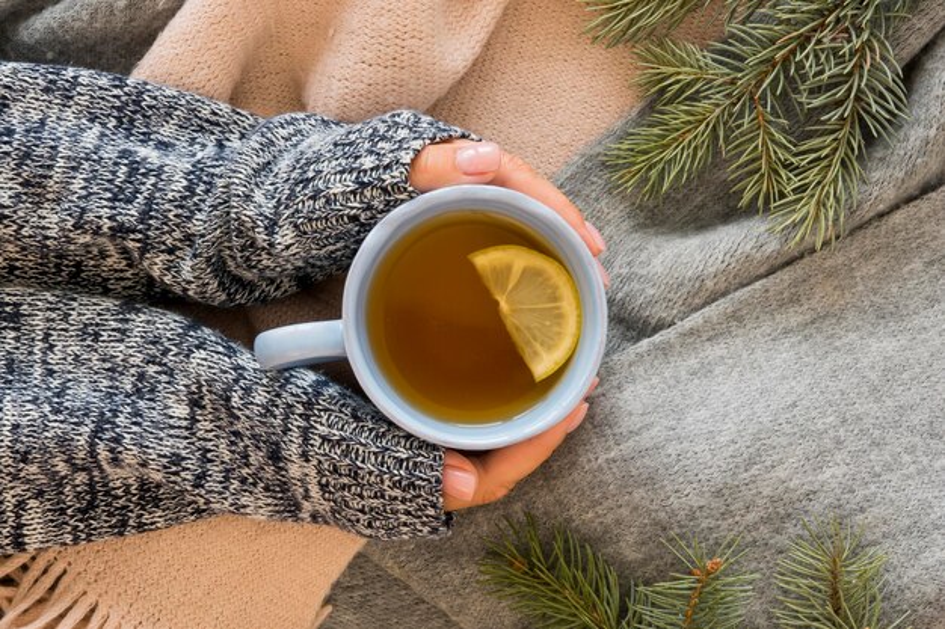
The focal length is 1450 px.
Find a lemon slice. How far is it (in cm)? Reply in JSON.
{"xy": [533, 303], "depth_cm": 52.2}
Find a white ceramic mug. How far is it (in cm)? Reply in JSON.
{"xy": [361, 349], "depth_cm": 50.6}
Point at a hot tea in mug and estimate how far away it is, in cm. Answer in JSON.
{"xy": [464, 319], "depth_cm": 53.5}
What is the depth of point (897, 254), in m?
0.549
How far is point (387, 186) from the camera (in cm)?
50.9
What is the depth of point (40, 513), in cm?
54.0
